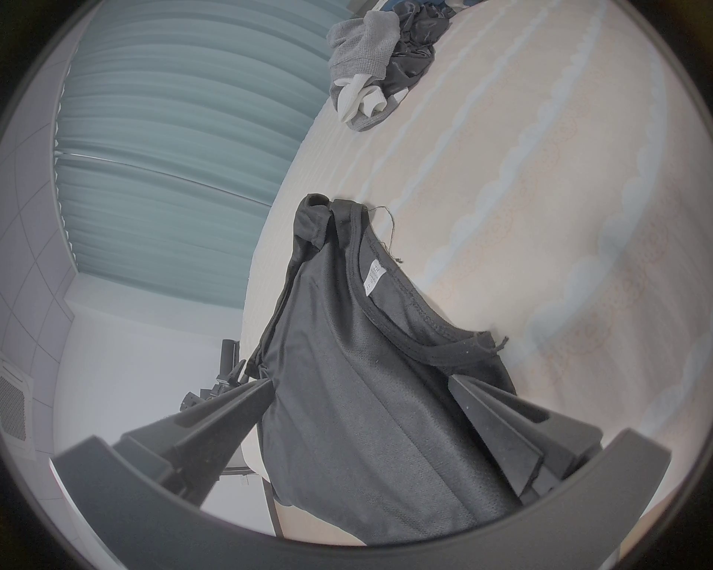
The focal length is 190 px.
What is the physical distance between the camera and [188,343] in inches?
76.65

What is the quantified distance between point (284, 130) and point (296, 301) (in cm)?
141.1

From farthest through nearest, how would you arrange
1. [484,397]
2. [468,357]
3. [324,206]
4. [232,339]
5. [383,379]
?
[232,339], [324,206], [383,379], [468,357], [484,397]

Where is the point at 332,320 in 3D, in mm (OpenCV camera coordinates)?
(-23, 34, 180)

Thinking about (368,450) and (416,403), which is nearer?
(416,403)

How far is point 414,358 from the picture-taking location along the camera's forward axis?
119 mm

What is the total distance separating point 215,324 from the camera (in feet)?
6.968

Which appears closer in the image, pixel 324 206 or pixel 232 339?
pixel 324 206

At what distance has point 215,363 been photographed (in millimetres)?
2049

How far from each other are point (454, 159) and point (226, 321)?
2.847 metres

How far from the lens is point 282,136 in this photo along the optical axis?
1.113 metres

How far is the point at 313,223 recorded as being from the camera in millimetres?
218

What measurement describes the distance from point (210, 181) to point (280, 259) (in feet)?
4.521

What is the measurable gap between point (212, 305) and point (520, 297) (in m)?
2.961

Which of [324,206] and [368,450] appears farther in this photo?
[324,206]

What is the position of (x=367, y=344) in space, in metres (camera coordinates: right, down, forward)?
(0.009, 0.048, 0.150)

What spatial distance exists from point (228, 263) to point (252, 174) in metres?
1.029

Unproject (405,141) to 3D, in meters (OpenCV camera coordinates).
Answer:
(0.056, -0.162, 0.182)

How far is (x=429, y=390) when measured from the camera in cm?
10.3

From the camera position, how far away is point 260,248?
1097mm

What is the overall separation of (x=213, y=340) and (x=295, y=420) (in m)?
2.574

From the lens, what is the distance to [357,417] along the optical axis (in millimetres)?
149

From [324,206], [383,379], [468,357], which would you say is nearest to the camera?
[468,357]
